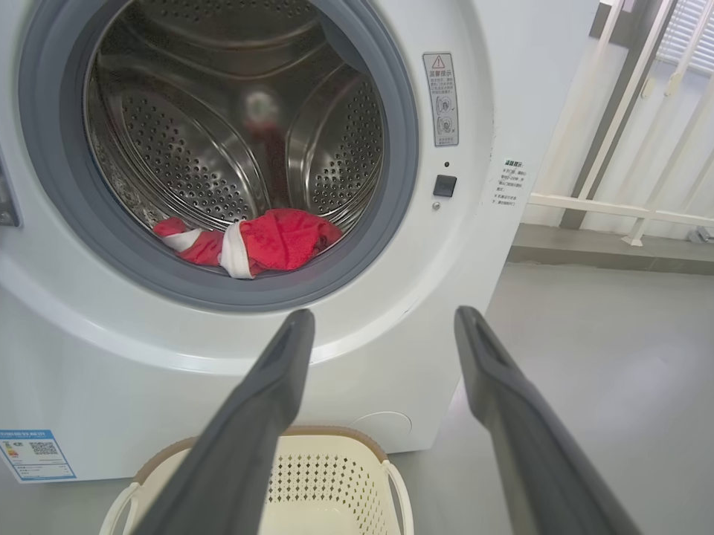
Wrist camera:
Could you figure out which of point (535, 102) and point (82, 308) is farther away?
point (82, 308)
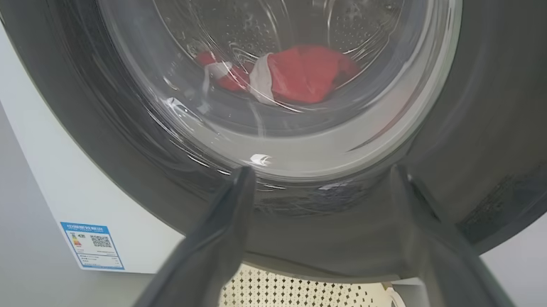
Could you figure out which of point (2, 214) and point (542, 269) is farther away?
point (2, 214)
